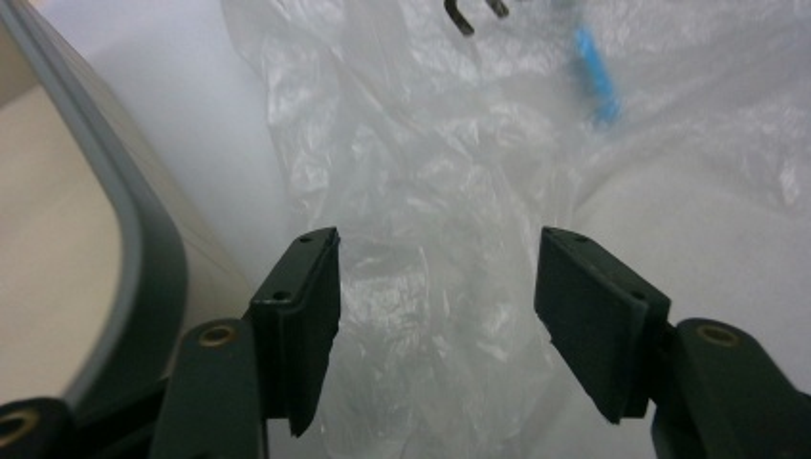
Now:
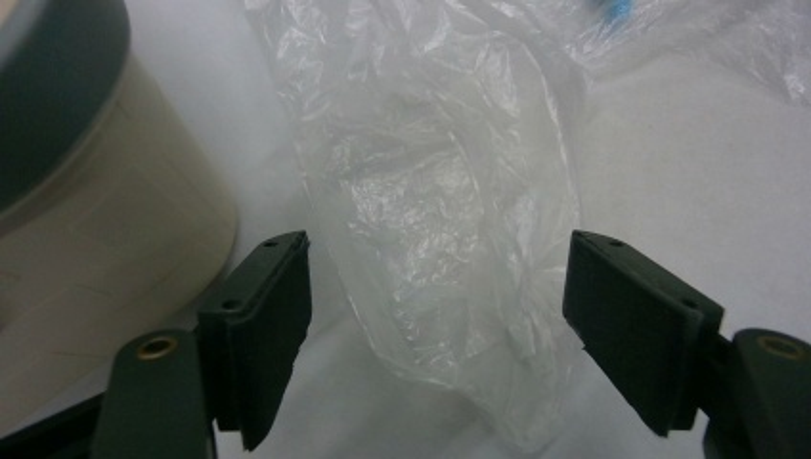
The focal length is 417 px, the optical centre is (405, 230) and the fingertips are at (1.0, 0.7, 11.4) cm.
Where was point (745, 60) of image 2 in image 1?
[737, 160]
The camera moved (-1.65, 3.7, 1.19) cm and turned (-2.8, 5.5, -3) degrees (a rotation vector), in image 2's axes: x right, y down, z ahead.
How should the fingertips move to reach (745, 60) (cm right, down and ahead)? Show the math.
Match in image 1: (737, 160)
Lens distortion: small
With the camera's turn undone = (737, 160) rotated by (2.8, -5.5, 3) degrees = (682, 160)
Shift in y = 160 - 60 = 100 px
Pixels from centre = 160 - 230 = -70 px
Depth = (focal length * move down - pixels from centre * move ahead) / shift = (417 * 3.7 - (-70) * 1.19) / 100 = (1542.9 - (-83.3)) / 100 = 1626.2 / 100 = 16.3 cm
Right of the camera: about 13.5 cm
Down from the camera: about -6.7 cm
From the fingertips = (right, down, depth) - fingertips = (13.5, -6.7, 16.3) - (1.0, 0.7, 11.4) = (12.5, -7.4, 4.9) cm
If I closed now, would that point be between the fingertips? no
